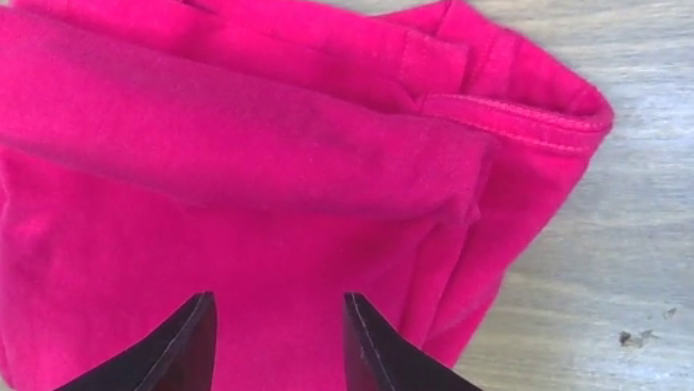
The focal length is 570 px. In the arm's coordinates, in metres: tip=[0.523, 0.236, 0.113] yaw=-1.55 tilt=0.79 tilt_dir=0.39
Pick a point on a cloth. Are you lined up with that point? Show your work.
Cloth: pixel (278, 154)
Where the gripper would land if it went straight down: (335, 266)
Gap right in the picture ≈ -0.010 m
Gap up in the picture ≈ 0.038 m
Picture right, in the arm's axes = (cos(yaw), sin(yaw)) = (cos(-1.55), sin(-1.55)) = (0.021, -1.000)
Picture up, in the arm's axes = (-sin(yaw), cos(yaw)) = (1.000, 0.021)
Move = gap right × picture right + gap up × picture up = -0.010 × (0.021, -1.000) + 0.038 × (1.000, 0.021) = (0.038, 0.011) m
Target = tip + move = (0.523, 0.236) + (0.038, 0.011) = (0.561, 0.247) m
Length of the move = √(0.038² + 0.011²) = 0.040 m
Lined up (within 0.02 m)? 0.040 ≥ 0.02, so no
